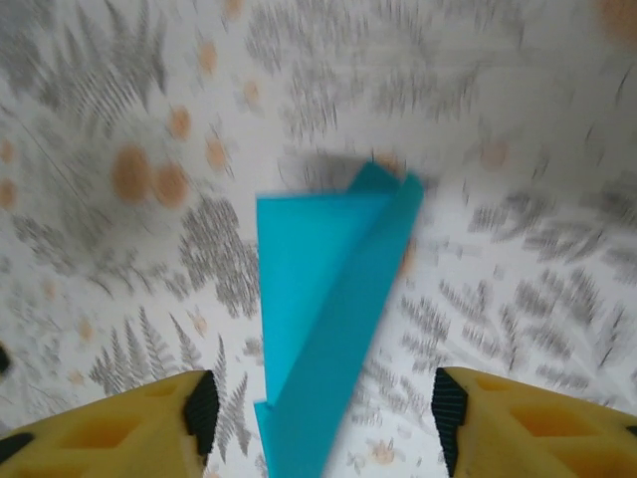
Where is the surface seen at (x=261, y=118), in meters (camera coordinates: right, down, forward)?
(-0.033, -0.067, 0.214)

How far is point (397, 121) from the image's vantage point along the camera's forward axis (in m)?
0.179

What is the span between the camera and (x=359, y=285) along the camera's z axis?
6.87 inches

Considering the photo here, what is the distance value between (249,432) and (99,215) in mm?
190

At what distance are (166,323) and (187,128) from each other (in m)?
0.127

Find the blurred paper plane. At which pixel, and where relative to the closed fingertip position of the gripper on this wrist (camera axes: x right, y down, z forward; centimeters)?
(323,299), offset (0.0, -0.9, 8.1)

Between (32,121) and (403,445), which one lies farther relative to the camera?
(32,121)

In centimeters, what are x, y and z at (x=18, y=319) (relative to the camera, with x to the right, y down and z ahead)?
(-27.8, 7.4, 35.2)

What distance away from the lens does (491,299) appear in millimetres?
163

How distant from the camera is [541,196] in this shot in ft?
0.500

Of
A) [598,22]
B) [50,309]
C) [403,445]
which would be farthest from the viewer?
[50,309]

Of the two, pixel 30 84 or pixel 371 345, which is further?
pixel 30 84

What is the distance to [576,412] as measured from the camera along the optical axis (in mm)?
68

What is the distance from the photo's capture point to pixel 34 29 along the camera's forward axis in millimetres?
320

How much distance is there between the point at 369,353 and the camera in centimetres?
18.9

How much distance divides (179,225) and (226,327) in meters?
0.072

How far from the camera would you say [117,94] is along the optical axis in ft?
0.895

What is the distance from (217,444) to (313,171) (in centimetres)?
17.8
